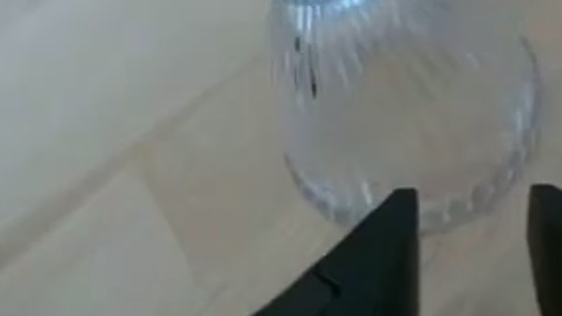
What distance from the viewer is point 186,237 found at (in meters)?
0.18

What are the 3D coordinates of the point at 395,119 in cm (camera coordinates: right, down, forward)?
(2.9, -0.9, 15.7)

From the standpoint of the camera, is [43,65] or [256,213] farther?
[43,65]

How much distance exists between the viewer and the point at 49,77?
0.24 metres

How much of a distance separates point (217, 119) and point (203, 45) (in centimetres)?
3.0

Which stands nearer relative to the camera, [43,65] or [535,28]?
[535,28]

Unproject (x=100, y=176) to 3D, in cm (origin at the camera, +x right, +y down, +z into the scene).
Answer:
(-5.4, 0.5, 21.0)

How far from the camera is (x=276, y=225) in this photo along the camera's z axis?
0.563 feet

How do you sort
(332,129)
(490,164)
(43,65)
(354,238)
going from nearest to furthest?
(354,238) → (490,164) → (332,129) → (43,65)

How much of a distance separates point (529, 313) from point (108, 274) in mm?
116

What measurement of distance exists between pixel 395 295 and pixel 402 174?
0.08m

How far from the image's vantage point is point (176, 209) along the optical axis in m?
0.19

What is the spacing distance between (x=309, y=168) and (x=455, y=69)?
4.7 cm

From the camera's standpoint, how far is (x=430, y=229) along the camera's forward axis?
0.15 m

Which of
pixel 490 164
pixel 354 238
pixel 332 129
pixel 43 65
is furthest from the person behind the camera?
pixel 43 65

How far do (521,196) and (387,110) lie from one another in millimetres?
40

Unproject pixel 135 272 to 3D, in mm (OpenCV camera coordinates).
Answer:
(-38, 31, 188)

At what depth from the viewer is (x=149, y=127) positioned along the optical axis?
20.8cm

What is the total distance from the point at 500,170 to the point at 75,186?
0.13 m

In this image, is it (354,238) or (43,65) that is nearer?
(354,238)

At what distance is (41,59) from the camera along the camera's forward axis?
0.25 meters

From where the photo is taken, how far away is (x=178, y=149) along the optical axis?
19.9cm

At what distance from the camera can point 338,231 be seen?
6.39 inches
